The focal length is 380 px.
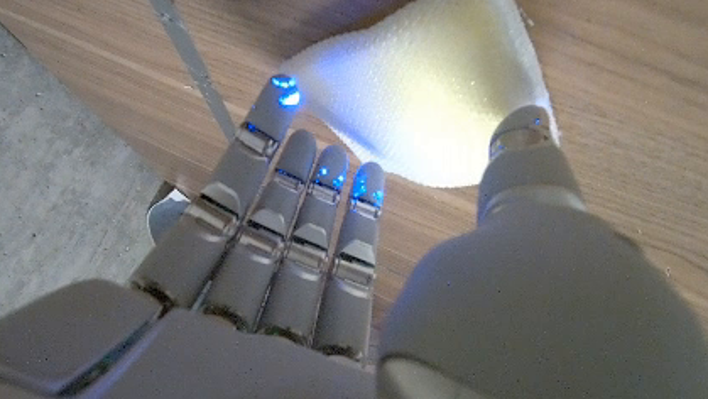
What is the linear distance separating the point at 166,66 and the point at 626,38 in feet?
0.791

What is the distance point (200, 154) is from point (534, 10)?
1.135 feet

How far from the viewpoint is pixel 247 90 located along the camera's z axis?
0.768 feet

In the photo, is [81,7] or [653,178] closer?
[653,178]

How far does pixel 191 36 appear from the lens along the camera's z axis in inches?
8.19

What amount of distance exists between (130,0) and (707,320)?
0.379 meters

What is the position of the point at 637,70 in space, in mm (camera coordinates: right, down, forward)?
(84, -35, 129)

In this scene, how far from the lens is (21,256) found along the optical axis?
398 mm

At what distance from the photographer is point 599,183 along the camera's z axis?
180 millimetres

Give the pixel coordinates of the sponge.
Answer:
(416, 90)

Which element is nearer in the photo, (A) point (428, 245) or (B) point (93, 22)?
(B) point (93, 22)

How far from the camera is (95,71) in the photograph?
0.308 meters

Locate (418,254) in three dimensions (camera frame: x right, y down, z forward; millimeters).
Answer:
(62, 52, 380)

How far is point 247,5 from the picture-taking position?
17.0cm

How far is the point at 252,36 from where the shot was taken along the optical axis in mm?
187

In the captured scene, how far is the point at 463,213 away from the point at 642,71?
0.141 m

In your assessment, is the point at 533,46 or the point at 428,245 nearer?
the point at 533,46

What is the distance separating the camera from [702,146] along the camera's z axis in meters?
0.144
